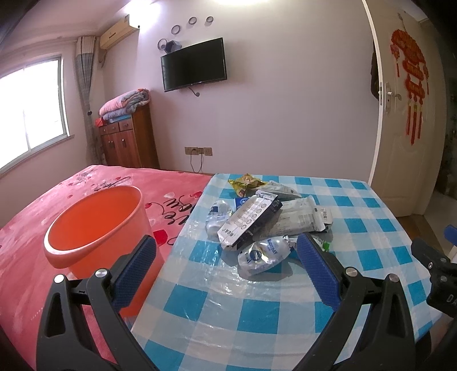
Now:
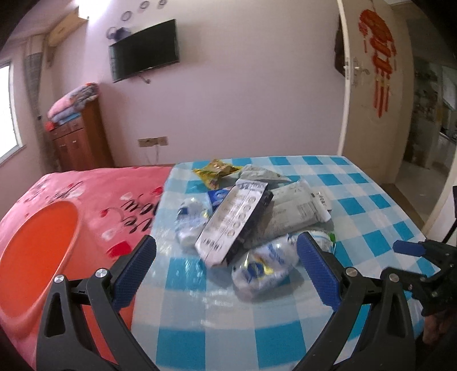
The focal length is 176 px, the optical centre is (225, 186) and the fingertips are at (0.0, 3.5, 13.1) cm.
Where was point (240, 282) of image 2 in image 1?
[242, 262]
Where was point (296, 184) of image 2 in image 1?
[303, 199]
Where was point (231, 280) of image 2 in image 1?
[237, 260]
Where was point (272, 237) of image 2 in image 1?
[274, 235]
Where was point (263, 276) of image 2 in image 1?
[259, 261]
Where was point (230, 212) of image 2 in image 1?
[246, 212]
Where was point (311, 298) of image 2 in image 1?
[294, 287]
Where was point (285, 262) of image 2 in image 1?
[277, 253]
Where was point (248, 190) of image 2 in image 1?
[262, 199]
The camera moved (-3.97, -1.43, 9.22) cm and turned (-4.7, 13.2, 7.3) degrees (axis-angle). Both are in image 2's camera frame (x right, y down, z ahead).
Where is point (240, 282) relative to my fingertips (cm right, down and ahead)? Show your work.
Same point in image 1: (242, 262)
Lens distortion: too large to triangulate
Depth ≈ 19.5 cm
Right of the camera ≈ 1.9 cm
Down from the camera ≈ 12.1 cm
From the fingertips = (right, down, depth) - fingertips = (1.9, 12.1, 19.5) - (0.0, 3.5, 13.1) = (1.9, 8.6, 6.4) cm
Between the fingers? no
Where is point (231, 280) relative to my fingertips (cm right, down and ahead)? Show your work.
Same point in image 1: (237, 260)
Lens distortion: large, but it mostly cancels out here
Without the rotation = (237, 260) rotated by (4.7, -13.2, -7.3) degrees = (205, 244)
Disparity in y = 244 - 280 = -36 px
Pixels from centre = 244 - 186 = 58 px
Depth = (focal length · move down - pixels from centre · move ahead) / disparity = (176 · (-1.43) - 58 · 9.22) / (-36) = (-251.68 - 534.76) / (-36) = -786.44 / (-36) = 21.8 cm
Right of the camera ≈ 0.8 cm
Down from the camera ≈ 12.9 cm
From the fingertips = (right, down, depth) - fingertips = (0.8, 12.9, 21.8) - (0.0, 3.5, 13.1) = (0.8, 9.4, 8.7) cm
Between the fingers? no
